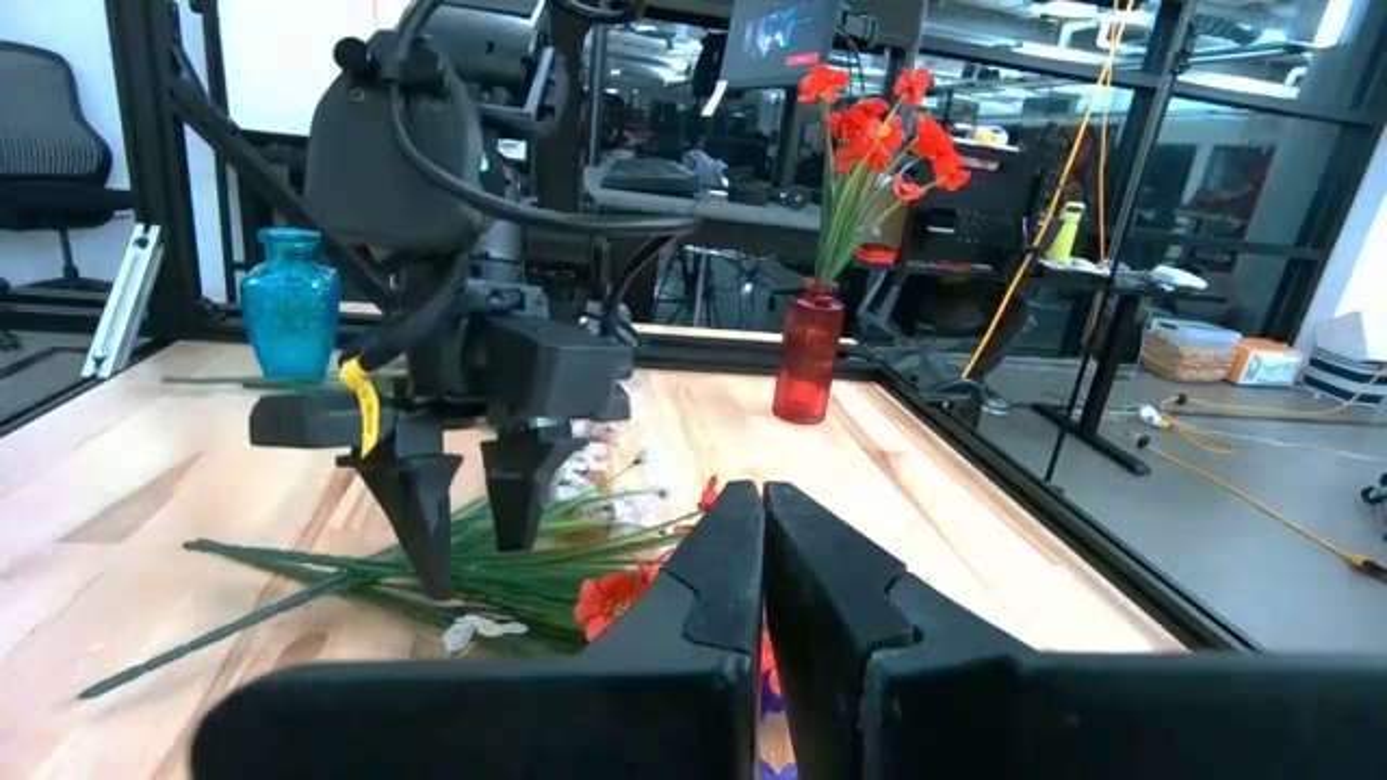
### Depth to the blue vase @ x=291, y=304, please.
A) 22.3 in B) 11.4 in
A

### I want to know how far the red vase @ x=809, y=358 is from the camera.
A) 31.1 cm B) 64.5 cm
B

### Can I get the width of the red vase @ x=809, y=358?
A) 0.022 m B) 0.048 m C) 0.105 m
B

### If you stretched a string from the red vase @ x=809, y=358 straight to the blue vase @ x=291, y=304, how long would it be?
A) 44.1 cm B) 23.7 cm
A

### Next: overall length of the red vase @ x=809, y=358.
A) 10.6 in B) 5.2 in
B

